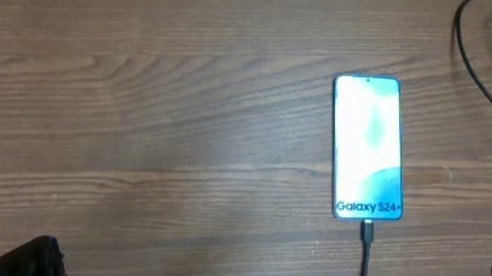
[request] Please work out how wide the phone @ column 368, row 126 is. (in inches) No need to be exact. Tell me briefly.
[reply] The phone @ column 368, row 126 has a width of 3 inches.
